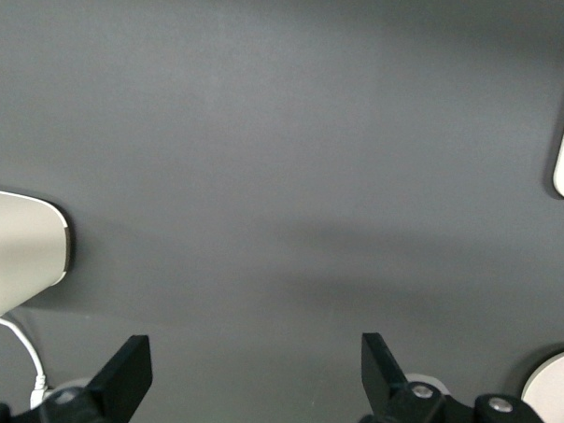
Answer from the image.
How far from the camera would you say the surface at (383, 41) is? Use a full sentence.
The z-distance from the camera to the surface at (383, 41) is 47 cm.
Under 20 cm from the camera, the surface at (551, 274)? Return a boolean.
False
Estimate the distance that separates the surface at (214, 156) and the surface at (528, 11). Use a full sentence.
Measured in 3D, the distance from the surface at (214, 156) to the surface at (528, 11) is 44 cm.
